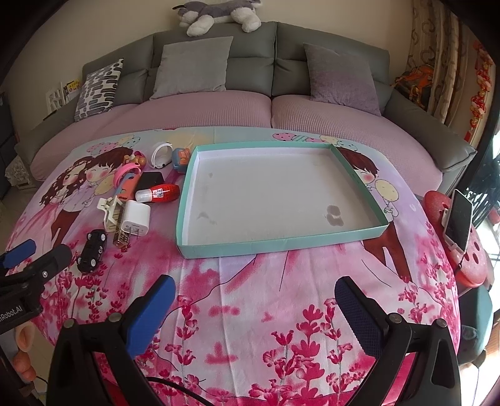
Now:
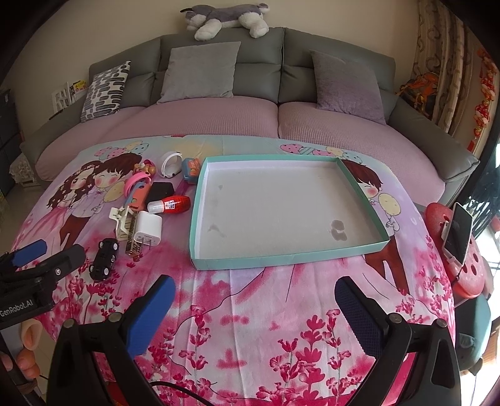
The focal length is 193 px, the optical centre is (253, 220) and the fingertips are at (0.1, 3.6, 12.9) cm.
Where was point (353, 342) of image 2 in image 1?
[354, 337]
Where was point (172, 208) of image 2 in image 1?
[161, 196]
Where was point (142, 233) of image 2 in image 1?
[129, 222]
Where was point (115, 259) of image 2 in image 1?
[102, 251]
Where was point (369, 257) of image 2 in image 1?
[368, 243]
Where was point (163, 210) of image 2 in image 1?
[151, 198]
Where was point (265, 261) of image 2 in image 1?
[257, 247]
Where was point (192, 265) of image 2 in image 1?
[180, 253]
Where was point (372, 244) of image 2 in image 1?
[371, 228]
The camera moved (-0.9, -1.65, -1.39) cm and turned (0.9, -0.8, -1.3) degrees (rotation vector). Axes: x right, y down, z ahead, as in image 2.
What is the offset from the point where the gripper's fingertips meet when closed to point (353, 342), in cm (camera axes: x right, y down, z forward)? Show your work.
Match in image 1: (354, 337)
Lens distortion: too large to triangulate
Depth by eye ≈ 17.6 cm
Right of the camera ≈ 12.2 cm
Down from the camera ≈ 14.9 cm
From the fingertips = (right, down, depth) − fingertips = (12.2, 14.9, 17.6) − (0.1, 3.6, 12.9) = (12.1, 11.3, 4.7) cm
Between the fingers? no
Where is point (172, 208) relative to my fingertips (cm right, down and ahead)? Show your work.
Match in image 1: (161, 196)
Lens distortion: too large to triangulate
Depth by eye ≈ 29.0 cm
Right of the camera ≈ -13.0 cm
Down from the camera ≈ -1.9 cm
From the fingertips = (right, down, depth) − fingertips = (-13.0, -1.9, 29.0) − (0.1, 3.6, 12.9) = (-13.1, -5.5, 16.1) cm
Between the fingers? no
